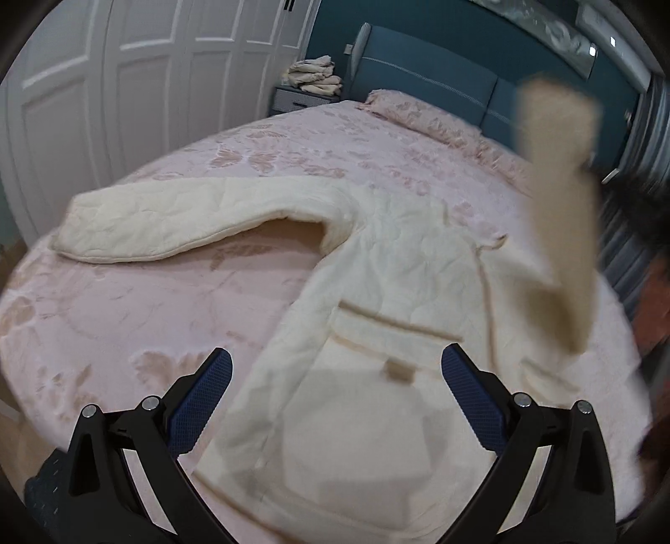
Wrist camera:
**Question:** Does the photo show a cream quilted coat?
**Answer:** yes

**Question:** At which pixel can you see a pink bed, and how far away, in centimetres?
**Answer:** 125,314, 19.2 centimetres

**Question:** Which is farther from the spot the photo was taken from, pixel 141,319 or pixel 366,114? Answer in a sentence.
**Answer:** The more distant is pixel 366,114.

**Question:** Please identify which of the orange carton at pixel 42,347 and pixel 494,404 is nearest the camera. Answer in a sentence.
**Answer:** This image doesn't seem to have an orange carton in it.

